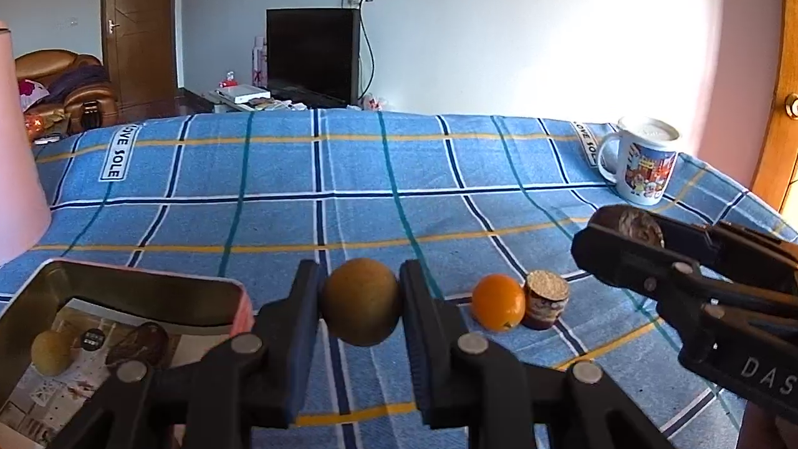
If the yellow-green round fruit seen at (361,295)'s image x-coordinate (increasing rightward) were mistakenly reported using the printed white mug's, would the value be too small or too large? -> too large
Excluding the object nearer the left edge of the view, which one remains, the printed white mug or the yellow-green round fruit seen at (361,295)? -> the printed white mug
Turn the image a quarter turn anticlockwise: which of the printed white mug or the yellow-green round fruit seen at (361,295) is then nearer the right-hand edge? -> the yellow-green round fruit
